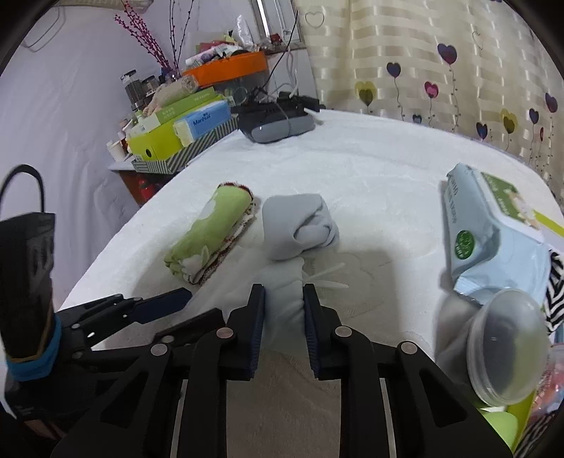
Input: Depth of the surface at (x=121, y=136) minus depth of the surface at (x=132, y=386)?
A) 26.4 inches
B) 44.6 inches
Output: A) 26.4 inches
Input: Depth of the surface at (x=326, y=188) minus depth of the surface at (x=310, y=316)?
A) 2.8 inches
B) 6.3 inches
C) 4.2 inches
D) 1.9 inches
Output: B) 6.3 inches
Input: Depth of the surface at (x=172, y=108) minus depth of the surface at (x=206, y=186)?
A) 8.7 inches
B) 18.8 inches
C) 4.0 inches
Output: C) 4.0 inches
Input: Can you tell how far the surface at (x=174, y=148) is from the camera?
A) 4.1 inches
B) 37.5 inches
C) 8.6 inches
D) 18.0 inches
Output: D) 18.0 inches
